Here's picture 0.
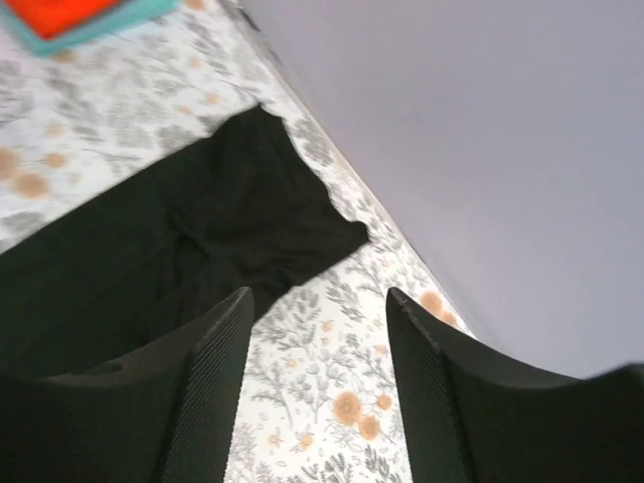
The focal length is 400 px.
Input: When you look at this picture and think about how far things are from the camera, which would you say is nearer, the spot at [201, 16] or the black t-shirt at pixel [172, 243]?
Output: the black t-shirt at pixel [172, 243]
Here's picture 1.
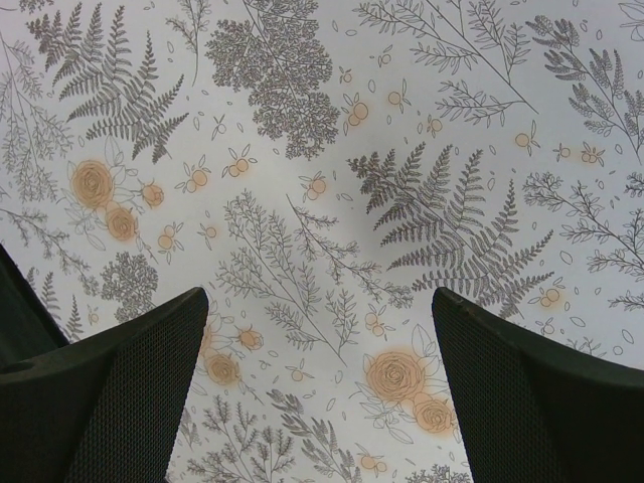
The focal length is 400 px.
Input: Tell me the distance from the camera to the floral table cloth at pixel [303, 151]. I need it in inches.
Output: ~11.3 inches
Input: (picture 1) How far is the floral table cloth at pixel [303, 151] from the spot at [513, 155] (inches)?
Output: ~5.6 inches
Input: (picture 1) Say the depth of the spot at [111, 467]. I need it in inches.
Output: ~3.3 inches
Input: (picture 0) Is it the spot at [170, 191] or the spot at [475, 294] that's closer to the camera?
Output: the spot at [170, 191]
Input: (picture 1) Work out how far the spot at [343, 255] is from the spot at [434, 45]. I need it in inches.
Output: ~6.1 inches
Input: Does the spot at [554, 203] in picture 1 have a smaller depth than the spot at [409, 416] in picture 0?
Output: no
